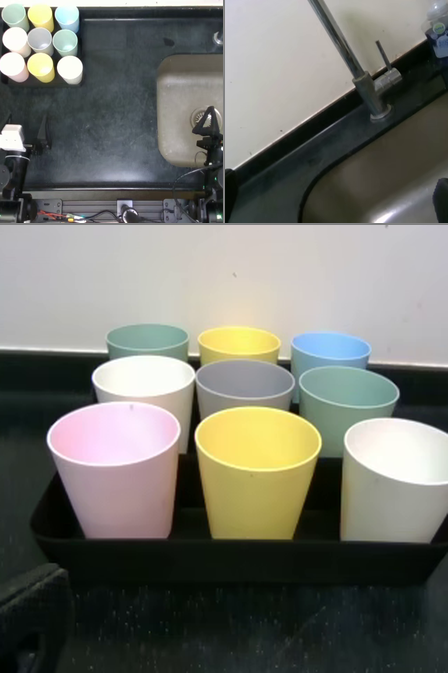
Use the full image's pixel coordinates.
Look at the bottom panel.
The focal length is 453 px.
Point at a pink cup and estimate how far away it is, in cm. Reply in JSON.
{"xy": [116, 469], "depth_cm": 23.6}
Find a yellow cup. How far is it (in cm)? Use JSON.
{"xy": [256, 472], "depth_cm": 24.3}
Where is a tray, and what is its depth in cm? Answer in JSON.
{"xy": [242, 552], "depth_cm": 26.7}
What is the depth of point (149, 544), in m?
0.258
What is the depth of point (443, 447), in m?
0.278
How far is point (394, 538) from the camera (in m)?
0.270
